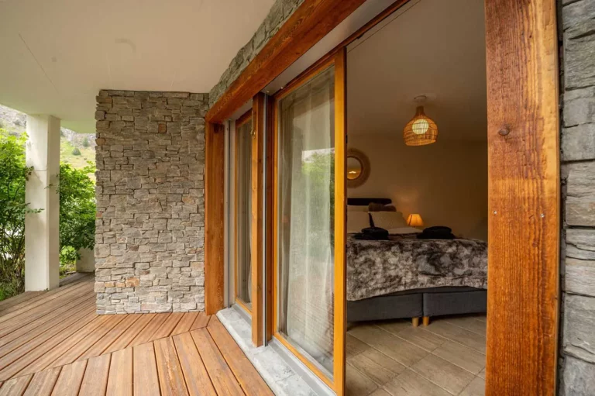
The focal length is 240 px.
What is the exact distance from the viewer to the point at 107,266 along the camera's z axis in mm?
2738

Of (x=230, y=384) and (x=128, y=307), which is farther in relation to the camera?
(x=128, y=307)

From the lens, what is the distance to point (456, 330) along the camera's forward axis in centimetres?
238

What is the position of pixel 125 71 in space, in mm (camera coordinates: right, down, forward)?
(-1687, -1236, 2365)

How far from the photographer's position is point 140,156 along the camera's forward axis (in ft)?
9.12

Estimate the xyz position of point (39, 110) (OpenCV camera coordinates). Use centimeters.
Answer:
(-356, -121, 333)

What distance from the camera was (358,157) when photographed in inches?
194

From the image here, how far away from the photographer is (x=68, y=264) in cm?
460

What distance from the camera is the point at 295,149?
1.88m

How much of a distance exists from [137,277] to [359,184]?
3964 millimetres

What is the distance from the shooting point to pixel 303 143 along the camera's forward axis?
5.92ft

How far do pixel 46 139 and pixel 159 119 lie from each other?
215 cm

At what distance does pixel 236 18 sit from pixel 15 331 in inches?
142

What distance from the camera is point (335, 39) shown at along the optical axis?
1.38m

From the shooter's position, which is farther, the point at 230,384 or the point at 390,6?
the point at 230,384

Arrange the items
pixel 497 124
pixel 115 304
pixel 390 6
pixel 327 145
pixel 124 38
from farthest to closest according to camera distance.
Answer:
1. pixel 115 304
2. pixel 124 38
3. pixel 327 145
4. pixel 390 6
5. pixel 497 124

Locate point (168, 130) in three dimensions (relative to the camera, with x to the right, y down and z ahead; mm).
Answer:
(-1503, -785, 2816)

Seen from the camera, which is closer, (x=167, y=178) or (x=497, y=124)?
(x=497, y=124)

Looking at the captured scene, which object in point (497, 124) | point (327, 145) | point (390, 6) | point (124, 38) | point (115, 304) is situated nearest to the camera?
point (497, 124)

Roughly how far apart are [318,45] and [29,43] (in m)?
2.33

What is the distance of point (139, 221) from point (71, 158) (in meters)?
12.2

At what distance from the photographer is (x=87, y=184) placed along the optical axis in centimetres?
438

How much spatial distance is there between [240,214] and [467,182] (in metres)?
5.25
